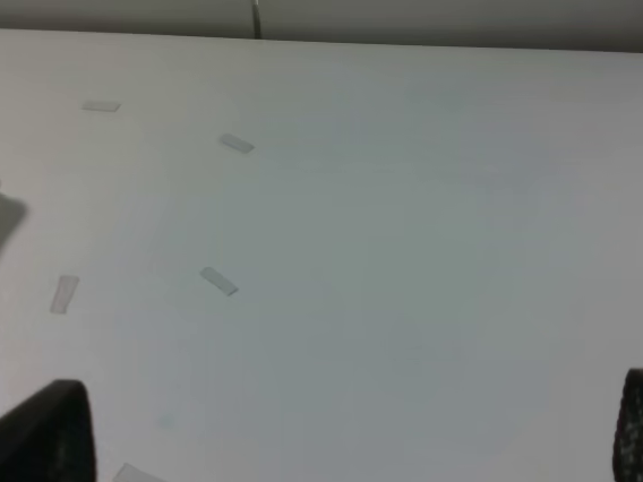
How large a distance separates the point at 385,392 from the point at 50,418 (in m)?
0.27

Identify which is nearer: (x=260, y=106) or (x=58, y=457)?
(x=58, y=457)

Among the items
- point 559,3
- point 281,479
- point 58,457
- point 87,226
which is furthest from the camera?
point 559,3

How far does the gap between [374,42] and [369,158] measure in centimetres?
21.6

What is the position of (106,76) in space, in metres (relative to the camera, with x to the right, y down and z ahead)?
(-0.190, -0.146, 0.615)

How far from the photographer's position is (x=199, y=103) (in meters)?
0.58

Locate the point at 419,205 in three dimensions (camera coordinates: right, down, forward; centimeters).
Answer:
(6.9, -2.5, 48.2)

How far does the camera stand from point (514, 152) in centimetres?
53.3

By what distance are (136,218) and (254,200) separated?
0.08 metres

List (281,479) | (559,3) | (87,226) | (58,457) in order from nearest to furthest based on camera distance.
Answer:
(58,457), (281,479), (87,226), (559,3)

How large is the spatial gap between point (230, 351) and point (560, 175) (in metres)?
0.28

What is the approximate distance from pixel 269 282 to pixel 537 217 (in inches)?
7.56

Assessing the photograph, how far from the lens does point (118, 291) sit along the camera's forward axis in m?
0.41

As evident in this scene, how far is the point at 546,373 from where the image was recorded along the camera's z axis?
36.7 cm

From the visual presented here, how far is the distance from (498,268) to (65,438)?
0.36 metres

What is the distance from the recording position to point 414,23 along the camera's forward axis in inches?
26.72

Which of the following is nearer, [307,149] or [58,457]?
[58,457]

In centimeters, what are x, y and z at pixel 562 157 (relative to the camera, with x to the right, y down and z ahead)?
(18.5, -6.4, 52.6)

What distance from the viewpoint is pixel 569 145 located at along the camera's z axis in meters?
0.54

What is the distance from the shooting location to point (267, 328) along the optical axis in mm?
391

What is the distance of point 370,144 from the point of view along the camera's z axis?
1.773 feet

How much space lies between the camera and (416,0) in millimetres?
664

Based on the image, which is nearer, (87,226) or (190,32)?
(87,226)
